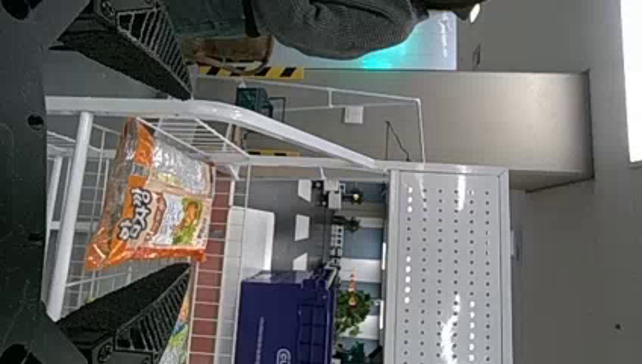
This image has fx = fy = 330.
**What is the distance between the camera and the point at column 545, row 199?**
2510 mm

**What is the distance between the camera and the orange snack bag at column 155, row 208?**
384 mm

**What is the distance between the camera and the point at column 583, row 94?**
2138 mm

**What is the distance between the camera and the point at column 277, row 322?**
1123 mm

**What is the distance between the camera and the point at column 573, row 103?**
2130 mm

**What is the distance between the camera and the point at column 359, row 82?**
2321 mm

